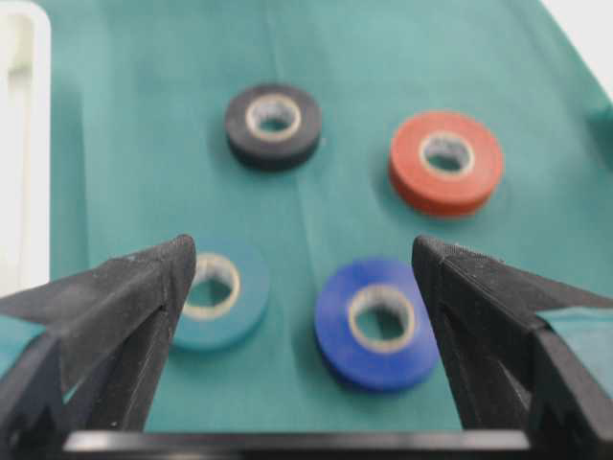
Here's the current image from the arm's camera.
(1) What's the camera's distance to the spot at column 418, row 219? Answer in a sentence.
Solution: The estimated depth of the spot at column 418, row 219 from the camera is 394 mm.
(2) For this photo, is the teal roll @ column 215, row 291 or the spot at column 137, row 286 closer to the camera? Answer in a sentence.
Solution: Comparing the teal roll @ column 215, row 291 and the spot at column 137, row 286, the smaller distance from the camera belongs to the spot at column 137, row 286.
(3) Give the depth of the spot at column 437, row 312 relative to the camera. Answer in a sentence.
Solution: The z-distance from the camera to the spot at column 437, row 312 is 146 mm.
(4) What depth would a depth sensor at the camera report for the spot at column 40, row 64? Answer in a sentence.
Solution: Relative to the camera, the spot at column 40, row 64 sits at a depth of 399 mm.
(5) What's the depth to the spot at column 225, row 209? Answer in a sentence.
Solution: Measured from the camera, the spot at column 225, row 209 is 393 mm away.
